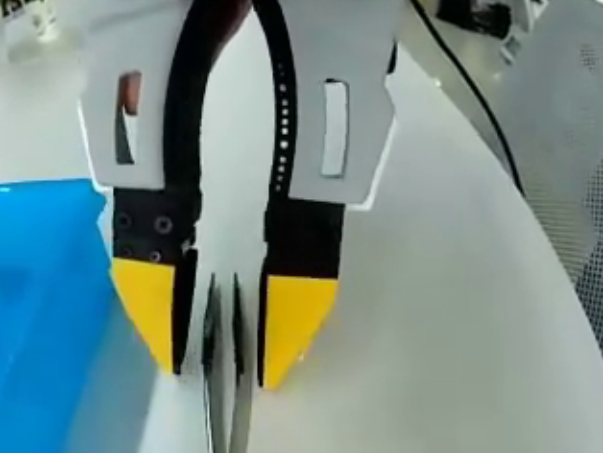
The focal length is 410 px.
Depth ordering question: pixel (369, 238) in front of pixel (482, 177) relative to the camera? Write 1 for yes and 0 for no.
1
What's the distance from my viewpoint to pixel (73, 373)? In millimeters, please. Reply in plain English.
Approximately 122 mm.
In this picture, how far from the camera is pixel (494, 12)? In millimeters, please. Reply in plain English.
Pixel (494, 12) sits about 4215 mm away.
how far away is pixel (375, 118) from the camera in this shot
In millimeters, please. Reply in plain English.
About 103 mm.
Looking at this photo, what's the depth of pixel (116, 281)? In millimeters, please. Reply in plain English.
Approximately 113 mm.
